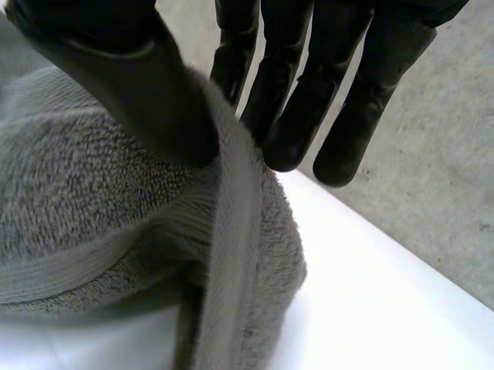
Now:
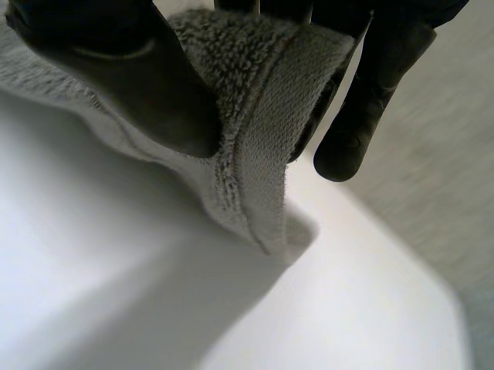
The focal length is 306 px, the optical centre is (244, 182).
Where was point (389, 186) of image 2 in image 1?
[463, 240]
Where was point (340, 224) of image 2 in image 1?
[418, 293]
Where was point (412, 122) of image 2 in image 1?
[478, 162]
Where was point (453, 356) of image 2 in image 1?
out of view
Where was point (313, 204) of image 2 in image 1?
[379, 269]
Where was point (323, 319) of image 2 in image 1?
out of view
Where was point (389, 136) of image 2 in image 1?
[451, 181]
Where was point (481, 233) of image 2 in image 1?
out of view
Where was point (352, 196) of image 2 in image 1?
[417, 255]
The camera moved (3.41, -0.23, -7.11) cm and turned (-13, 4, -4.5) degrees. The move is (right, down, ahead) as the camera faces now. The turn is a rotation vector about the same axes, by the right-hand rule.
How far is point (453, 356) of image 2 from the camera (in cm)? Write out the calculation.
In image 1: out of view, so can't triangulate
Estimated depth ≈ 44.7 cm
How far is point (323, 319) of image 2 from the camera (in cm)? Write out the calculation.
In image 1: out of view, so can't triangulate
Estimated depth ≈ 33.1 cm
